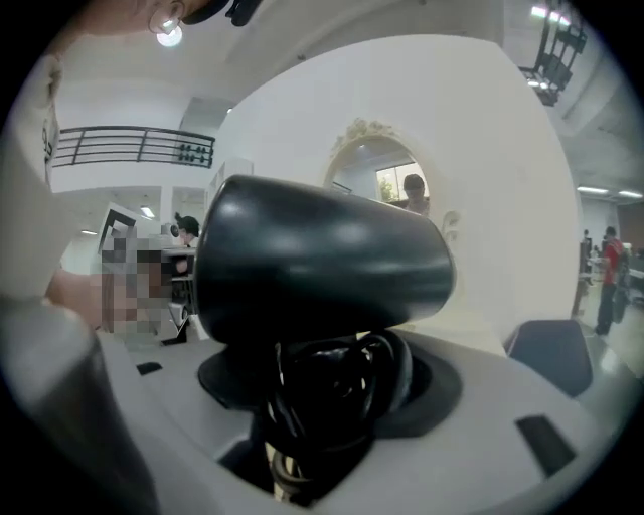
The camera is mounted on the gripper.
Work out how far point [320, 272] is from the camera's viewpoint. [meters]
0.061

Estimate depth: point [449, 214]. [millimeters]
389

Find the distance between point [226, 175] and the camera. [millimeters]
1065

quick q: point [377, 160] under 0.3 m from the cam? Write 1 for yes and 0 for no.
0

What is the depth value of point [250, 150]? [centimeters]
123.4

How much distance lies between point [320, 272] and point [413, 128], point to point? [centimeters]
65.1

